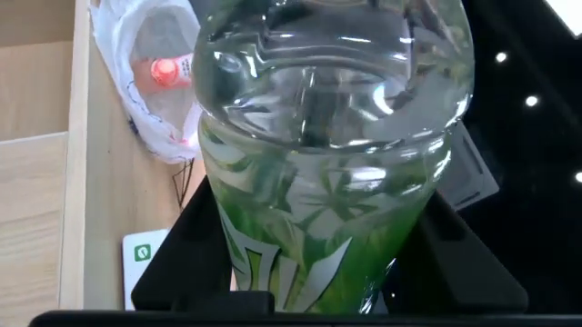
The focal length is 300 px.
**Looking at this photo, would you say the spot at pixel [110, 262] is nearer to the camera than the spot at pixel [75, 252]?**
No.

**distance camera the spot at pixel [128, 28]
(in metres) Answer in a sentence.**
The picture puts the spot at pixel [128, 28] at a depth of 0.467 m.

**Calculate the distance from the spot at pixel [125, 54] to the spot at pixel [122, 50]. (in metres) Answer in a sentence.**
A string stretched from the spot at pixel [125, 54] to the spot at pixel [122, 50] would measure 0.008 m.

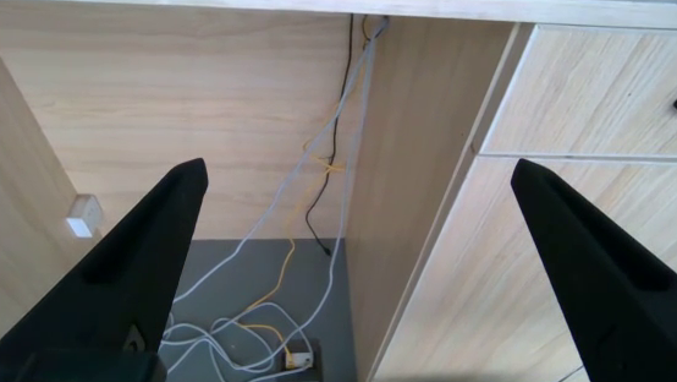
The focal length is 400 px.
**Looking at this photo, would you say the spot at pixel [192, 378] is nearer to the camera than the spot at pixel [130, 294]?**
No.

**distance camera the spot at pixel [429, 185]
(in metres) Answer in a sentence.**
The picture puts the spot at pixel [429, 185] at a depth of 0.504 m.

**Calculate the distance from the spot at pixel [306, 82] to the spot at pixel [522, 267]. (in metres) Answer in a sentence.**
A string stretched from the spot at pixel [306, 82] to the spot at pixel [522, 267] would measure 0.532 m.

